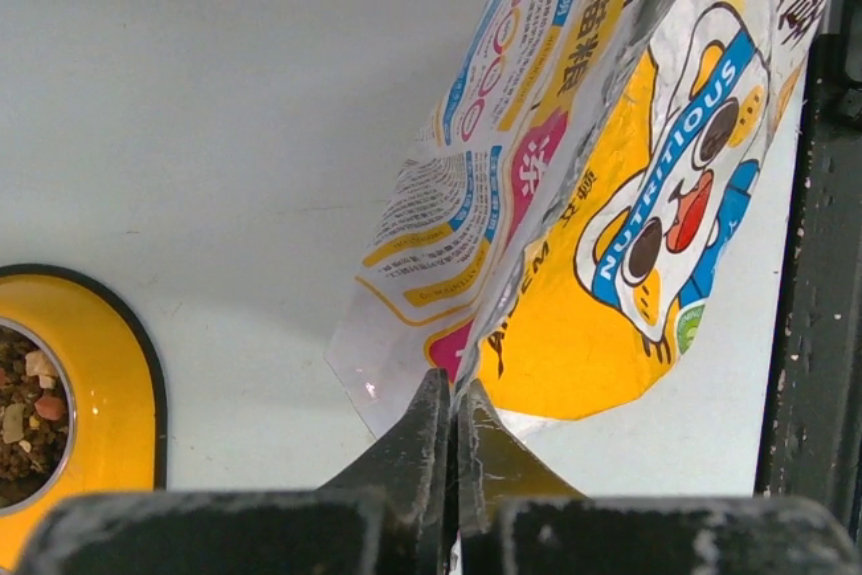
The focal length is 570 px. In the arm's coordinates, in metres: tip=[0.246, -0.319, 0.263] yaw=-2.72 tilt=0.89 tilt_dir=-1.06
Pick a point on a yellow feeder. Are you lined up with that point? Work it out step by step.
Yellow feeder: pixel (44, 304)
Going straight down, the gripper lands at: (498, 343)
Error right in the picture ~ -0.320 m
Error up in the picture ~ 0.029 m
Picture right, in the arm's axes = (cos(yaw), sin(yaw)) = (cos(-2.72), sin(-2.72)) = (-0.912, -0.409)
Picture up, in the arm's axes = (-sin(yaw), cos(yaw)) = (0.409, -0.912)
Move = error right * picture right + error up * picture up = -0.320 * (-0.912, -0.409) + 0.029 * (0.409, -0.912) = (0.304, 0.104) m
New position = tip + move = (0.246, -0.319) + (0.304, 0.104) = (0.550, -0.215) m
Length of the move = sqrt(0.304**2 + 0.104**2) = 0.321 m
Lined up (within 0.02 m)? 0.321 >= 0.02, so no
